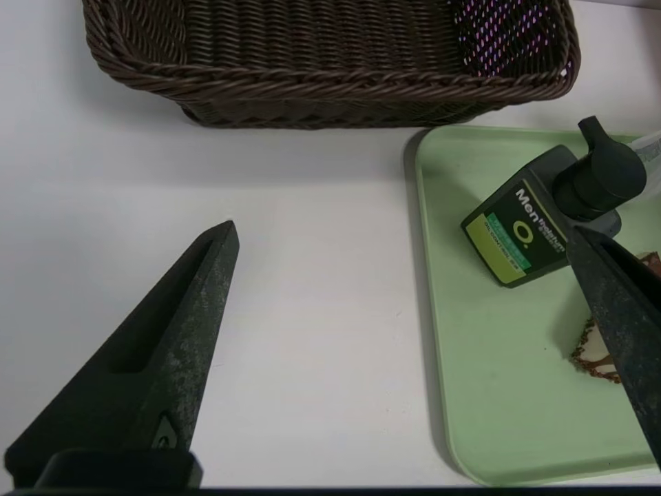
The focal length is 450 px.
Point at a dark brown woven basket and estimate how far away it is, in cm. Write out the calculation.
Pixel: (312, 76)
Edges: (98, 65), (580, 65)
Span in the image = 580 - 98 = 482 px
True span ≈ 28.6 cm
Distance from the camera = focal length · true span / span in the image = 450 · 28.6 / 482 = 26.7 cm
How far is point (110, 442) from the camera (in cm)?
6.2
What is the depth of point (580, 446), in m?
0.312
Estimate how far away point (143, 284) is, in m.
0.292
